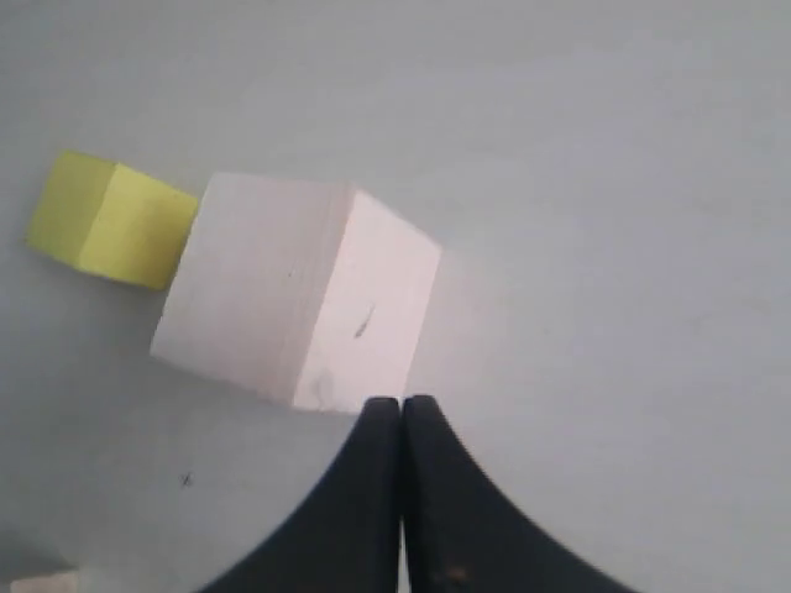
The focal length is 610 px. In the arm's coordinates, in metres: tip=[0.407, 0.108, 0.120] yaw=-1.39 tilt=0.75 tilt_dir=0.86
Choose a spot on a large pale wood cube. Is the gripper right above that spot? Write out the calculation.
Large pale wood cube: pixel (300, 290)
Spot straight below the gripper: (573, 422)
Offset right in the picture ≈ -0.079 m
Offset up in the picture ≈ 0.047 m
Picture right, in the arm's axes = (cos(yaw), sin(yaw)) = (cos(-1.39), sin(-1.39)) = (0.180, -0.984)
Picture up, in the arm's axes = (-sin(yaw), cos(yaw)) = (0.984, 0.180)
Move = offset right × picture right + offset up × picture up = -0.079 × (0.180, -0.984) + 0.047 × (0.984, 0.180) = (0.032, 0.086) m
Target = tip + move = (0.407, 0.108) + (0.032, 0.086) = (0.439, 0.194) m
Distance to move = √(0.032² + 0.086²) = 0.092 m
Lined up (within 0.02 m)? 0.092 ≥ 0.02, so no
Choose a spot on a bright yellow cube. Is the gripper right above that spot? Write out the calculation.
Bright yellow cube: pixel (108, 221)
Spot straight below the gripper: (573, 422)
Offset right in the picture ≈ -0.239 m
Offset up in the picture ≈ 0.103 m
Picture right, in the arm's axes = (cos(yaw), sin(yaw)) = (cos(-1.39), sin(-1.39)) = (0.180, -0.984)
Picture up, in the arm's axes = (-sin(yaw), cos(yaw)) = (0.984, 0.180)
Move = offset right × picture right + offset up × picture up = -0.239 × (0.180, -0.984) + 0.103 × (0.984, 0.180) = (0.058, 0.254) m
Target = tip + move = (0.407, 0.108) + (0.058, 0.254) = (0.465, 0.362) m
Distance to move = √(0.058² + 0.254²) = 0.261 m
Lined up (within 0.02 m)? 0.261 ≥ 0.02, so no
